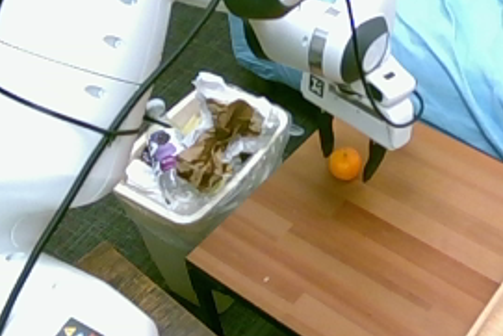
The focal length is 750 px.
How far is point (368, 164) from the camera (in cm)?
116.8
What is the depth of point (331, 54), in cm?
94.4
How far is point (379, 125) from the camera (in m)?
1.100
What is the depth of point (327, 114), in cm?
118.5
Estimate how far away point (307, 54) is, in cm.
95.7
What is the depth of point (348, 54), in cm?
93.7
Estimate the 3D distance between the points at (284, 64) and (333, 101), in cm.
17.8
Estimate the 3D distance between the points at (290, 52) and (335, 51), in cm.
6.3
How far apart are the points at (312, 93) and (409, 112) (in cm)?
17.3
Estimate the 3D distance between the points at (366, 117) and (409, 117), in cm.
6.6
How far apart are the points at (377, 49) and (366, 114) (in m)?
0.161
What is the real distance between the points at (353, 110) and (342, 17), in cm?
20.7
